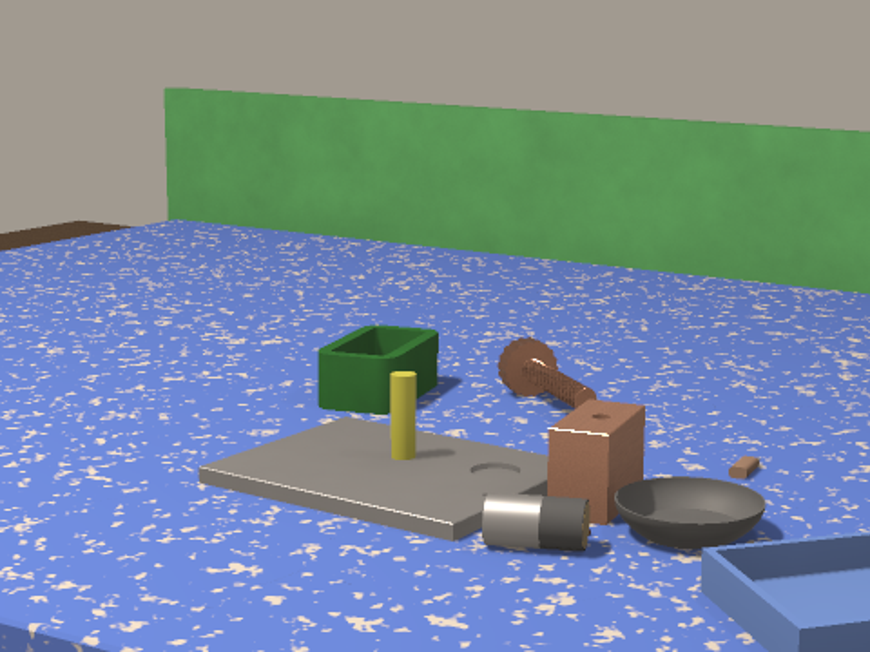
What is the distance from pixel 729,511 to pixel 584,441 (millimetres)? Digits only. 86
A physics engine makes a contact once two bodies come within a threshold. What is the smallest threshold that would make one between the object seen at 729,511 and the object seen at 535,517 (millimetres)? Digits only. 15
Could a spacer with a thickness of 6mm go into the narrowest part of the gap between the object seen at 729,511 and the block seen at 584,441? nope
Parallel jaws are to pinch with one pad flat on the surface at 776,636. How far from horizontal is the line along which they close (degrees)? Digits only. 0
